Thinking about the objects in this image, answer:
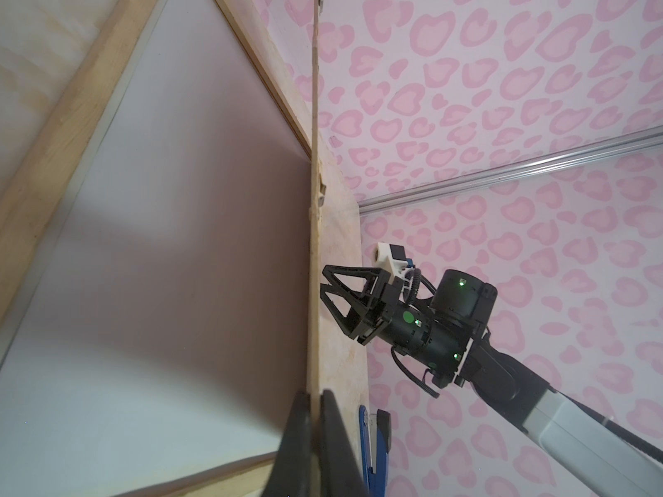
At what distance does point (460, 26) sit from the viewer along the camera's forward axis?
1.594 feet

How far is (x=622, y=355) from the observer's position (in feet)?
1.932

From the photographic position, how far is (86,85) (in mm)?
165

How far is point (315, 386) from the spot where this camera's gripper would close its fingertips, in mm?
10

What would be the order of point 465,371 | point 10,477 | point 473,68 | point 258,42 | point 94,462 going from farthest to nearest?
point 473,68 → point 258,42 → point 465,371 → point 94,462 → point 10,477

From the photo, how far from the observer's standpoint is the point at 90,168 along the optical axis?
160 mm

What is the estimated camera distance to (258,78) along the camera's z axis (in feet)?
1.265

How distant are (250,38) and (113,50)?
0.778ft

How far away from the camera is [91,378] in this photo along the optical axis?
5.69 inches

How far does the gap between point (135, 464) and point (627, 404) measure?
2.608ft

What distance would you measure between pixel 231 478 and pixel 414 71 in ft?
2.086

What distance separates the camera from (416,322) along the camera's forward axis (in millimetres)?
368

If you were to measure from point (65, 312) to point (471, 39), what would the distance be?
65.1 cm

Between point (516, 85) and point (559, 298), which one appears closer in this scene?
point (516, 85)

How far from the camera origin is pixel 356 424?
1.778 feet

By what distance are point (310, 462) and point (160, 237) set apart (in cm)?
18.7

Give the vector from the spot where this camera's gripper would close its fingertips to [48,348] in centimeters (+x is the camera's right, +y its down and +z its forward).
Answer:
(-13.5, -0.4, 3.6)

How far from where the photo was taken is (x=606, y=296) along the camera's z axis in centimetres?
63.1

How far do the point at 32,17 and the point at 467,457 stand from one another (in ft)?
2.739

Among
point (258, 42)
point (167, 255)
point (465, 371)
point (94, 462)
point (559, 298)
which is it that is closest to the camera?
point (94, 462)

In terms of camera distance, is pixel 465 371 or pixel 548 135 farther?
pixel 548 135

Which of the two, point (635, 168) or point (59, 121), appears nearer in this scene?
point (59, 121)

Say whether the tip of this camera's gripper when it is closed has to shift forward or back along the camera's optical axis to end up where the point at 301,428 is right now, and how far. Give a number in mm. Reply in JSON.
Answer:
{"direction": "back", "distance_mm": 19}

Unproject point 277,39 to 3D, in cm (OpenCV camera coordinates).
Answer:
(-9.7, -34.1, 48.0)

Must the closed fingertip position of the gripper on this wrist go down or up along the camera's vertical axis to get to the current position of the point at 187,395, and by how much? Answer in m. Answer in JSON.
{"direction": "down", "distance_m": 0.051}

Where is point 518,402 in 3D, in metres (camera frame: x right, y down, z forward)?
(0.212, 0.164, 0.334)

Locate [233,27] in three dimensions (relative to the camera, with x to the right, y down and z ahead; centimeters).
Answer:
(-12.1, -25.4, 33.4)
